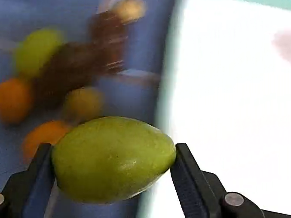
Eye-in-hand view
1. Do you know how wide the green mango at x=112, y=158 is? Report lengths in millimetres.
That'd be about 36 mm.
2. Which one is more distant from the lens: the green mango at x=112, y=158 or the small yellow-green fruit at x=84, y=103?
The small yellow-green fruit is further.
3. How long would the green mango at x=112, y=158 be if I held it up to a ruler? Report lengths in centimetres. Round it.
Probably 5 cm.
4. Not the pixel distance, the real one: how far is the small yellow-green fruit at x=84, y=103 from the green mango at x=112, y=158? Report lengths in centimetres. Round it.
They're about 10 cm apart.
